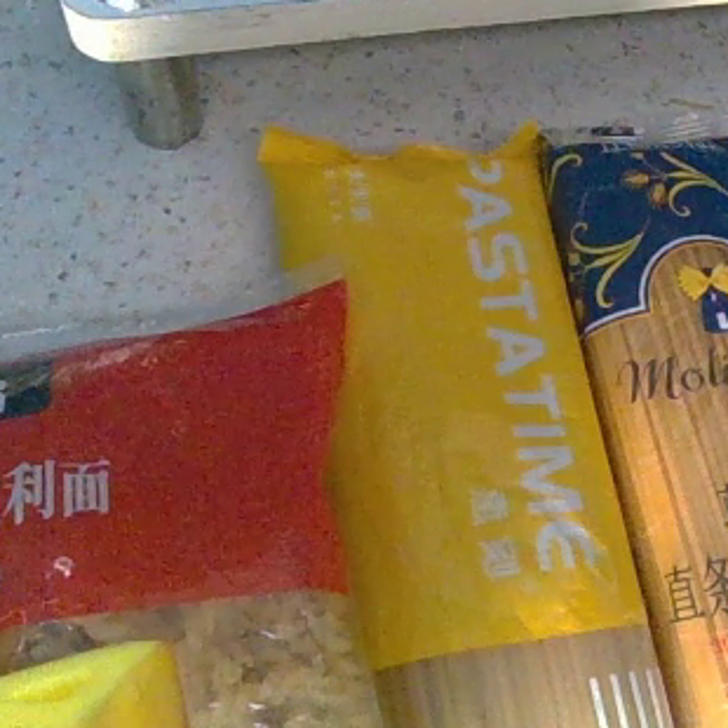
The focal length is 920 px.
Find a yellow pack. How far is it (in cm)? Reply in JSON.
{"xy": [475, 501], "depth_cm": 22.9}
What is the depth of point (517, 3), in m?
0.261
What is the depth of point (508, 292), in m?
0.258
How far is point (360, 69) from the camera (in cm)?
31.5
